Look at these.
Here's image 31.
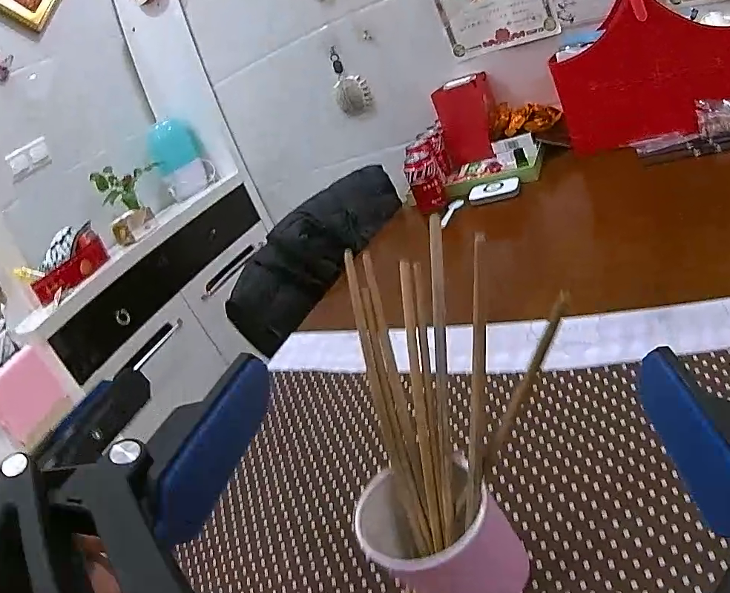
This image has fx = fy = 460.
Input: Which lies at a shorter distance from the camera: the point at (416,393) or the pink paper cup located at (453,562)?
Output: The pink paper cup located at (453,562)
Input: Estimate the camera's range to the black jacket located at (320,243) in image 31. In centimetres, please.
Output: 88.9 centimetres
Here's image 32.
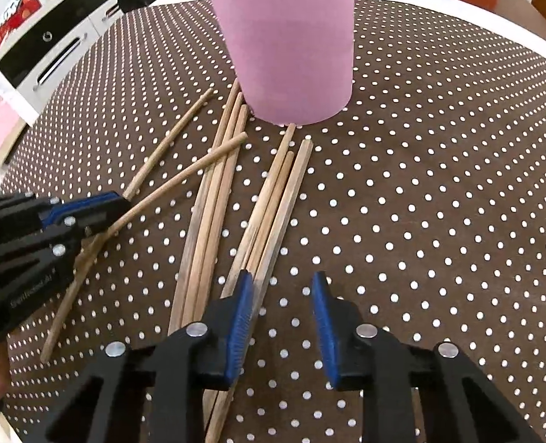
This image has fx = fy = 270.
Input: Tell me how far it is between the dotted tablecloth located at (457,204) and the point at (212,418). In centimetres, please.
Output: 17.4 centimetres
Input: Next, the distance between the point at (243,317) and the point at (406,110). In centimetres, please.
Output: 16.2 centimetres
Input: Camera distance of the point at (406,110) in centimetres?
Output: 15.8 centimetres
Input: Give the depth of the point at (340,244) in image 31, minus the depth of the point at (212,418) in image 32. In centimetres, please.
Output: 80.2 centimetres
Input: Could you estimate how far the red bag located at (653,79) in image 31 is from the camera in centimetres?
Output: 65.3 centimetres
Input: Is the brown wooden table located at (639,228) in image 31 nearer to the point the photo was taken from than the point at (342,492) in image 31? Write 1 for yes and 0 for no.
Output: 0
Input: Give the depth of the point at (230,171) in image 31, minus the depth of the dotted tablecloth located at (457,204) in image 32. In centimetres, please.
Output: 135.5 centimetres
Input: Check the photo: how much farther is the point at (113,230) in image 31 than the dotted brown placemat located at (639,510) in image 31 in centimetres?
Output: 95.0 centimetres
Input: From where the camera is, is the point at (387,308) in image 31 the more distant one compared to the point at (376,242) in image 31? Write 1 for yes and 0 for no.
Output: 0
